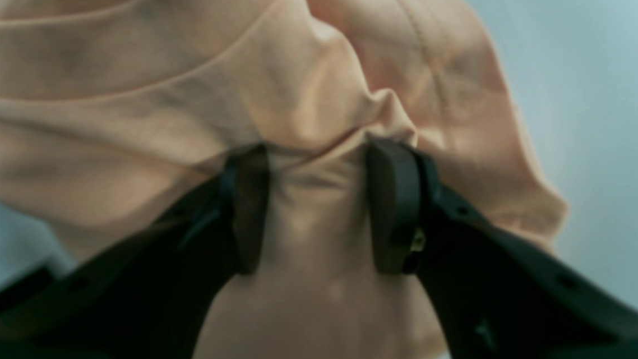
Tell me how far into the scene the spot at (169, 139) sits, measured from the camera. Roughly is fine.
105 mm.
Please tell me the depth of the T-shirt at pixel (320, 61) as seen from the camera. Roughly is fine.
98 mm.
What depth would a depth sensor at the camera report for the spot at (323, 105)? Roughly is fine.
100 mm.
